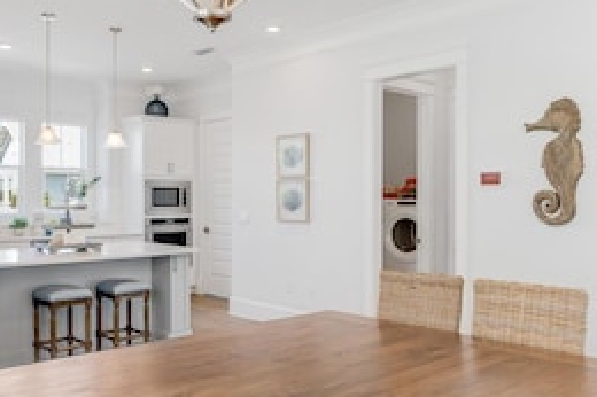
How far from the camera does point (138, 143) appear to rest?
756 cm

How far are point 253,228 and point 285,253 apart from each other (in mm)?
540

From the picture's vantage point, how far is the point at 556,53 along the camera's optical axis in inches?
172

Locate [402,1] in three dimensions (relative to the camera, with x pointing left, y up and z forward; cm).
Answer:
(-79, 156, 504)

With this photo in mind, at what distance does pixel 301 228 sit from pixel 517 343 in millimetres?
3713

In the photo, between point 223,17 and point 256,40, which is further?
point 256,40

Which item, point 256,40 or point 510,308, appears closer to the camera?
point 510,308

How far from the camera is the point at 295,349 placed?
2088 mm

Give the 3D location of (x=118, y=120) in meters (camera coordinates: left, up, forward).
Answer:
(2.32, 0.99, 7.62)

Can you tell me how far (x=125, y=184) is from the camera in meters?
7.91

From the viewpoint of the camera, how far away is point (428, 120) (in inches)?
258

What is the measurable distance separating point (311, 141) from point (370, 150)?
2.27 ft

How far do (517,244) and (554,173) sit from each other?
1.83 feet

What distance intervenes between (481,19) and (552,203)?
1.46 meters

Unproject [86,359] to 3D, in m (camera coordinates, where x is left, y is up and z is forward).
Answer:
(0.68, -0.51, 1.87)

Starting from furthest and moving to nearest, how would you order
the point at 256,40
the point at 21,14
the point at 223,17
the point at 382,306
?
the point at 256,40 > the point at 21,14 > the point at 382,306 > the point at 223,17

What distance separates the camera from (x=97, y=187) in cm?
789

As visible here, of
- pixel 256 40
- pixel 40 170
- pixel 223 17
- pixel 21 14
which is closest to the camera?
pixel 223 17

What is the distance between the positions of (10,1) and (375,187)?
335 cm

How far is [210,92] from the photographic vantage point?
789 cm

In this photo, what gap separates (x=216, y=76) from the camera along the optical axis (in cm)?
772

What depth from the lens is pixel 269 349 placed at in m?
2.07
